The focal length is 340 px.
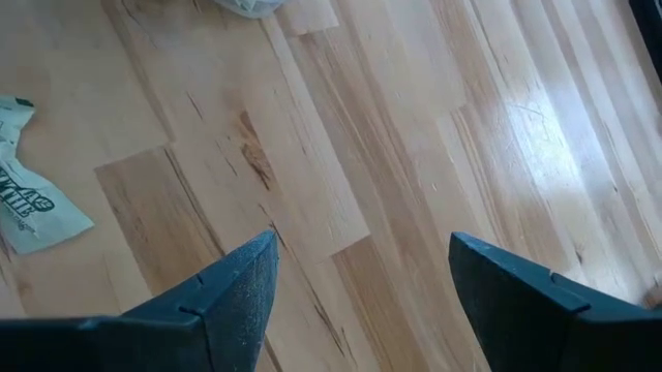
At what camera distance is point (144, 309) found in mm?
60

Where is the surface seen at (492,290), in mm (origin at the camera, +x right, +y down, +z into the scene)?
(38, 25, 81)

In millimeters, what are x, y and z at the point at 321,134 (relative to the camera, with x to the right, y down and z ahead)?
(-9, -35, 225)

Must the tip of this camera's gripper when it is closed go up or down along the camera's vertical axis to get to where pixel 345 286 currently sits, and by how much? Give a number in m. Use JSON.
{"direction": "down", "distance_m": 0.047}

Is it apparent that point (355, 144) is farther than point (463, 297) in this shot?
Yes

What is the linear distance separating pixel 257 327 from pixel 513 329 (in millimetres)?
62

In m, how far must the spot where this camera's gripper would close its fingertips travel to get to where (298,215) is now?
0.110

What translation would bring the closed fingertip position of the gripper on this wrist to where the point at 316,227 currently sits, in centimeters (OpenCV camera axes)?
(-2.3, 0.8, 10.7)

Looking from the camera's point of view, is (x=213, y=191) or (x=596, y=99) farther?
(x=596, y=99)

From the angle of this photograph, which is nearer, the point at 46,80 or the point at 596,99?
the point at 46,80

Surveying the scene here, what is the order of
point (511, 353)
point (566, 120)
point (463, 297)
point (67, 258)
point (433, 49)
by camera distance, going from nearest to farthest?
1. point (511, 353)
2. point (463, 297)
3. point (67, 258)
4. point (433, 49)
5. point (566, 120)

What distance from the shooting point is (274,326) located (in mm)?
200

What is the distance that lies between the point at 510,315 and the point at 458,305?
0.192m

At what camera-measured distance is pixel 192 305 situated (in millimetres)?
62

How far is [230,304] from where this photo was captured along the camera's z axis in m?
0.069

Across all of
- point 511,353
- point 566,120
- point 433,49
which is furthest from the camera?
point 566,120

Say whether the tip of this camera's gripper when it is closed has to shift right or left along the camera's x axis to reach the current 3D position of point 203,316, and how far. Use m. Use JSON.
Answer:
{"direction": "left", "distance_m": 0.034}

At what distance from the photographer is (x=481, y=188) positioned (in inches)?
10.61

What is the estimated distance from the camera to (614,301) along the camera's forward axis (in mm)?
63

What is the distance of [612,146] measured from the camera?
1.104ft

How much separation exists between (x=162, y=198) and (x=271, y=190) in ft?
0.201

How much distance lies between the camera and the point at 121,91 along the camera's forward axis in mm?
185

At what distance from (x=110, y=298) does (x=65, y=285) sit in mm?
21

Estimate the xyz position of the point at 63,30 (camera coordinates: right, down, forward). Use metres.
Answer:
(-0.147, -0.085, 0.179)

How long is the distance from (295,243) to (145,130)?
0.356ft

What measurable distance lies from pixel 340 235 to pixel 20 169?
0.173 metres

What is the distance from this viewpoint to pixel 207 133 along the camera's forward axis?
0.199 m
